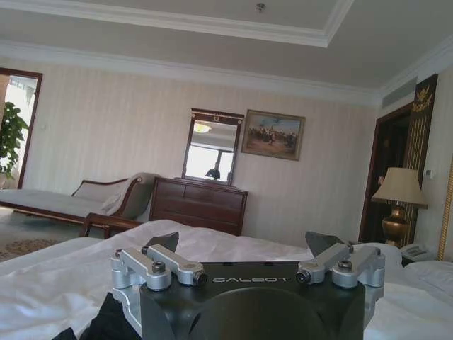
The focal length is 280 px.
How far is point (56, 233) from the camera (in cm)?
312.9
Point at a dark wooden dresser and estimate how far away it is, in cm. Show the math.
Pixel: (194, 203)
Edge pixels: (153, 196), (243, 212)
Size in pixels = √((243 - 153)² + (212 - 196)²) = 91 px
True size ≈ 108.6 cm
Depth = focal length × true size / size in pixels = 280 × 108.6 / 91 = 334.2 cm
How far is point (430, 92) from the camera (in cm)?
249.2
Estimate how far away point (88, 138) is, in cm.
382.4
